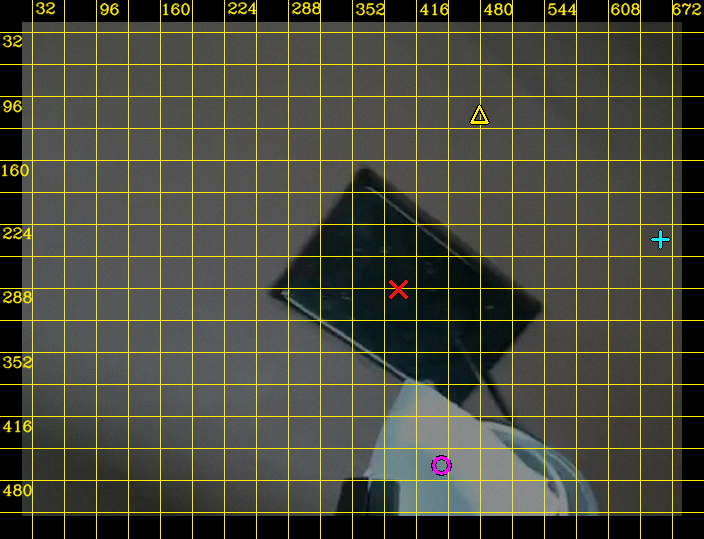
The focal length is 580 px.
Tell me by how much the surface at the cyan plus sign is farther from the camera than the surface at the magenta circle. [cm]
35.2

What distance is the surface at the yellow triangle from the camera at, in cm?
48.1

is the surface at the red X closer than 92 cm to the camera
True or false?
true

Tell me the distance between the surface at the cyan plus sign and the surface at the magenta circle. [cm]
44.7

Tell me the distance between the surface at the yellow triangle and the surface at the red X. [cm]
16.1

